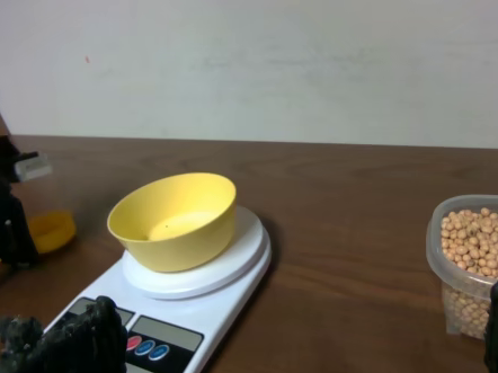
In the real world, how wide is the bowl at (170, 223)? (in centimetres)
Answer: 9.9 cm.
Depth-wise, which is further back, the bowl at (170, 223) or the scale at (178, 308)?
Answer: The bowl.
How far is the blue button at (160, 351) from me, looking through this camera? (in centimetres)
Answer: 27.5 cm.
